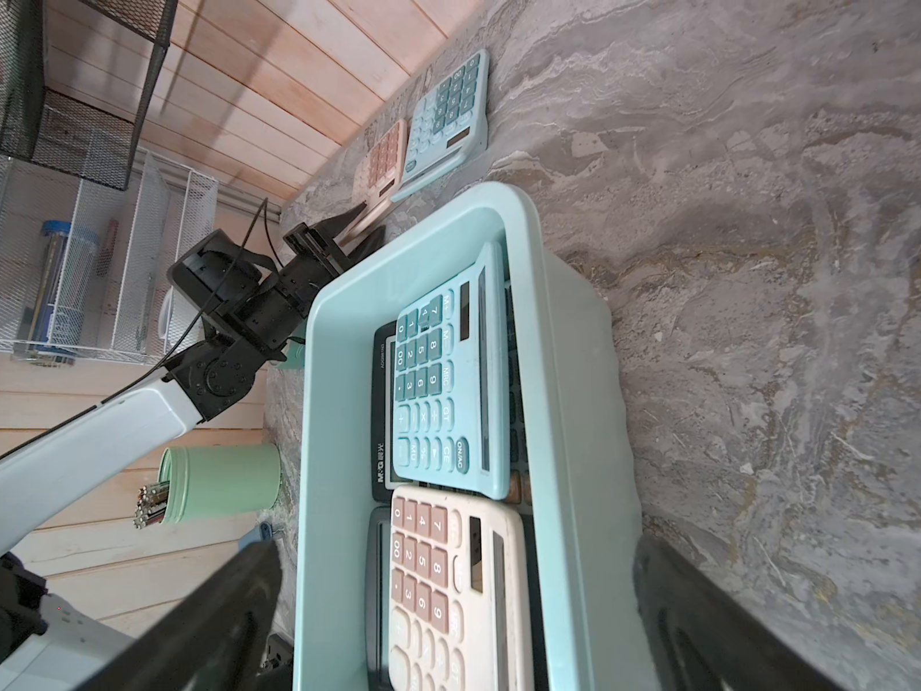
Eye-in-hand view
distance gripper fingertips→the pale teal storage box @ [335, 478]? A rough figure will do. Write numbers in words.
Two hundred twenty-one millimetres.
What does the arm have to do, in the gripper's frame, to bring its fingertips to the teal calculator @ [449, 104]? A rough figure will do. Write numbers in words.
Left by sixteen millimetres; up by one hundred fifteen millimetres; forward by four hundred thirty-four millimetres.
